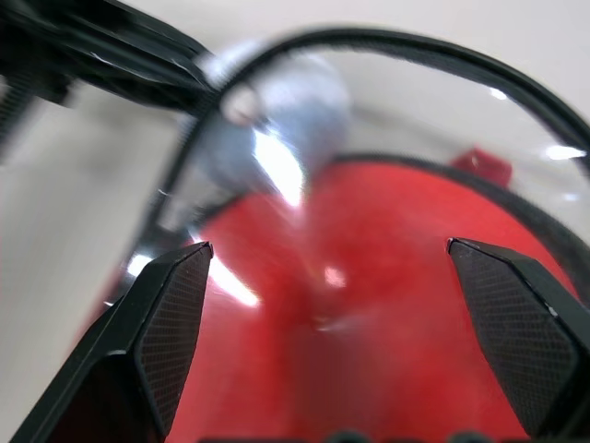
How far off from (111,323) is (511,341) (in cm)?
7.7

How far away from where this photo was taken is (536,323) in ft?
0.218

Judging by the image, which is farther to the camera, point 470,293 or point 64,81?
point 64,81

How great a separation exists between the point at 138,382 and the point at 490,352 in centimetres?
7.3

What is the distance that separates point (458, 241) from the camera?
3.88 inches

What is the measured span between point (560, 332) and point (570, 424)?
0.049 ft

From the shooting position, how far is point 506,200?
5.10 inches

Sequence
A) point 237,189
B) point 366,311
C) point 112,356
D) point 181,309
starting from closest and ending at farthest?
point 112,356
point 181,309
point 366,311
point 237,189

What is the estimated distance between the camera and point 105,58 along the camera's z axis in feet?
0.450

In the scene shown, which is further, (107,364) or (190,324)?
(190,324)

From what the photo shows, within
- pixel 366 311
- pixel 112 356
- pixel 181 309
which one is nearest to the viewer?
pixel 112 356

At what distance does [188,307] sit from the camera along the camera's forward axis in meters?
0.083

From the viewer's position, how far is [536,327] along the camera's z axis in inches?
2.60

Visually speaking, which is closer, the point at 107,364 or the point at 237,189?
the point at 107,364

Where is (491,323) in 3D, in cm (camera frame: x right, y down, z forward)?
(4.5, 2.3, 8.0)

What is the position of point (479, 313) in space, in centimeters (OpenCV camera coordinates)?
(4.5, 2.2, 8.6)

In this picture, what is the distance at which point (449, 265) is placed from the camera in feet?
0.365

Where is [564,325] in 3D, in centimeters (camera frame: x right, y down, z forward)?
(4.6, 1.7, 6.0)

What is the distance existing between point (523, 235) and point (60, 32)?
0.580 feet

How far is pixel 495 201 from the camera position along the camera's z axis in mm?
127

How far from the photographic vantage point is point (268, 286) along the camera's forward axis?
0.122 metres

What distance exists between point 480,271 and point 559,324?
0.026m
